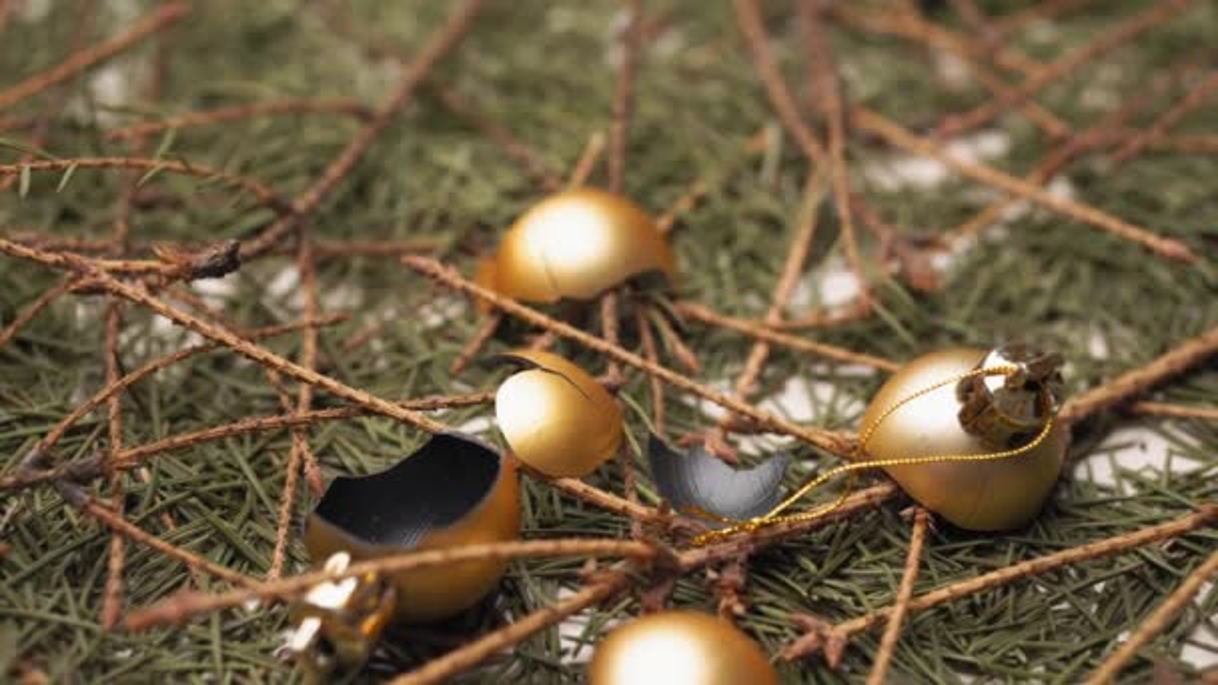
Prompt: Quick one: the gold christmas ornament at column 425, row 521 or the thin brown branch at column 387, row 567, which is farther out from the camera?
A: the gold christmas ornament
B: the thin brown branch
Response: A

Prompt: Hey, how wide's the ornament cap hook at column 1010, row 395?
A: 46 mm
B: 11 mm
C: 93 mm
D: 23 mm
Response: D

Prompt: Is the width of the gold christmas ornament at column 425, row 521 above 40 mm?
A: No
B: Yes
Response: B

